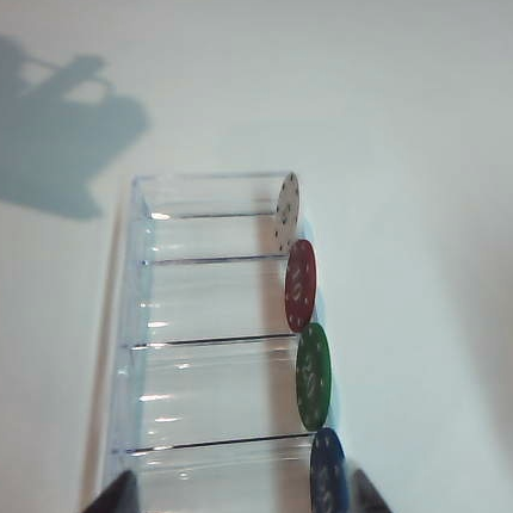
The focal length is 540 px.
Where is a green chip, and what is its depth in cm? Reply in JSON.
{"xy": [314, 360], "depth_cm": 19.2}
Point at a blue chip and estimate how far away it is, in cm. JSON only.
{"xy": [329, 493], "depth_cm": 16.8}
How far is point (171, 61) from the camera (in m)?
0.348
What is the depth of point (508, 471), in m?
0.202
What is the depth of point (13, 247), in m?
0.248
